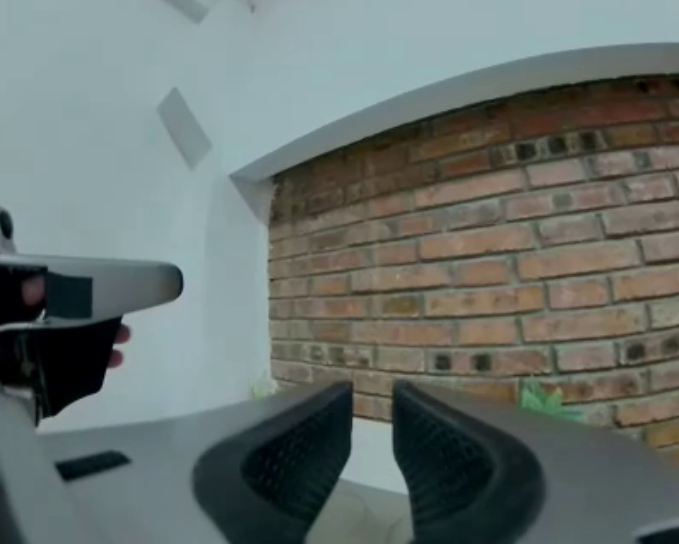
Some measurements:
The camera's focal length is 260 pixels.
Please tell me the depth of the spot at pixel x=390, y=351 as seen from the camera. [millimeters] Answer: 549 millimeters.
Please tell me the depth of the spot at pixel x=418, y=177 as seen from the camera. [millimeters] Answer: 547 millimeters.
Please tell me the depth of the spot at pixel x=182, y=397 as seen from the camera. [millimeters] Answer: 644 millimeters.
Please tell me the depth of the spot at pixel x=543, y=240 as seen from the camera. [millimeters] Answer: 392 millimeters.
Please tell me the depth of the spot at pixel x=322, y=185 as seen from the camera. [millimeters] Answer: 705 millimeters.
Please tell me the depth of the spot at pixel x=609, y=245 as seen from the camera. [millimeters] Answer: 318 millimeters.
